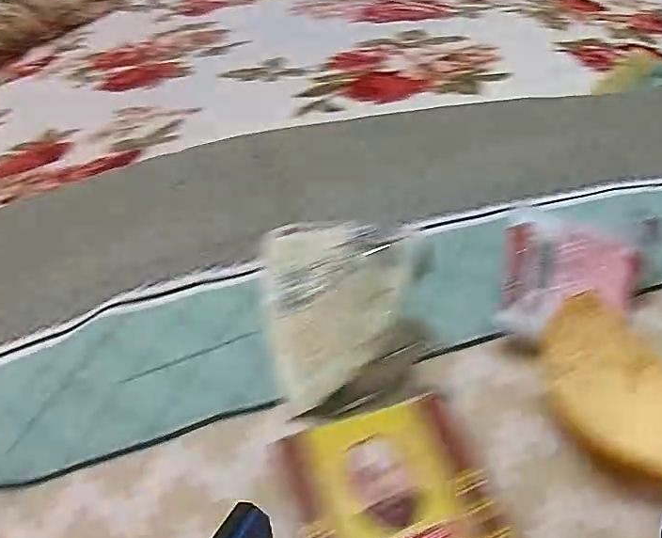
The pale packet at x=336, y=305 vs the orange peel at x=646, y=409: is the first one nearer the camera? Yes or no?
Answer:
no
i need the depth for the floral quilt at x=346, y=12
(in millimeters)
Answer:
approximately 873 mm
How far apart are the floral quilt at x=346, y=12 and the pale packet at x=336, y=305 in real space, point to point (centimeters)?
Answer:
approximately 76.6 cm
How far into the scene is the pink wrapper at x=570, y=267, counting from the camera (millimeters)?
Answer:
approximately 247 mm
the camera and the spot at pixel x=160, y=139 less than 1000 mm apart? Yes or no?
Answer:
yes
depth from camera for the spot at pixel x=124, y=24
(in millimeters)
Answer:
approximately 1013 mm
